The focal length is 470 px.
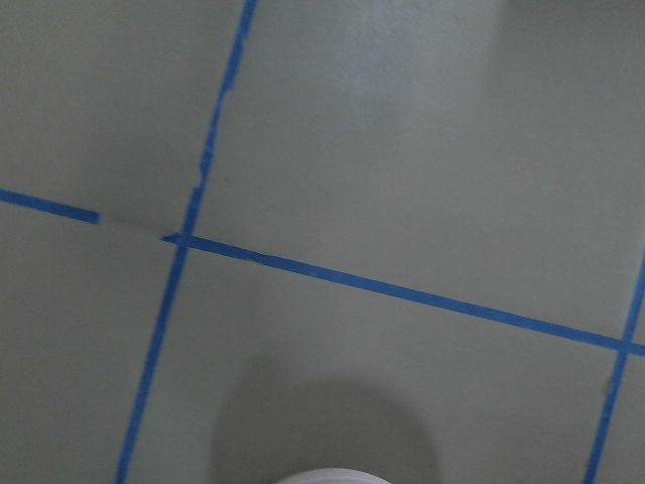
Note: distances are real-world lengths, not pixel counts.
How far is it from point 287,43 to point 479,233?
0.767ft

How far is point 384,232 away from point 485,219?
0.091 m

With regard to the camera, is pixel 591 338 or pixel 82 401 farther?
pixel 591 338

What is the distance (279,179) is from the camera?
1.309 feet

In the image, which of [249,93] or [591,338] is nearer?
[249,93]

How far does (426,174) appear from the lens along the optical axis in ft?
1.339

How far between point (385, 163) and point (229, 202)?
0.455ft

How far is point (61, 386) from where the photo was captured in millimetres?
388

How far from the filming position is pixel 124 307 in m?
0.391

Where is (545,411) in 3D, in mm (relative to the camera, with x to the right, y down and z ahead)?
(200, 155, 420)

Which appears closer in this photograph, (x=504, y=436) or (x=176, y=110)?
(x=176, y=110)

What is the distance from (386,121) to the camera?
405 mm

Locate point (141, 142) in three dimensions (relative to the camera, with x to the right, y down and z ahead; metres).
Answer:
(-0.152, -0.082, 0.390)

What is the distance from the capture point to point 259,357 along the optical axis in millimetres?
400

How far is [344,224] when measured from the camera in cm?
40.4

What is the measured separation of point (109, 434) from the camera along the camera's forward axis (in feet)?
1.285

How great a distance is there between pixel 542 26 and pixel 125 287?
1.408 feet

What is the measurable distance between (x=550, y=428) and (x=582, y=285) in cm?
13.2

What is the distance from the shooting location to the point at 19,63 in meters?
0.382

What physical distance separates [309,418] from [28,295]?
25.7 centimetres

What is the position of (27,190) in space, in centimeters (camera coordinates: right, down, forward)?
(-24.5, -4.2, 38.4)
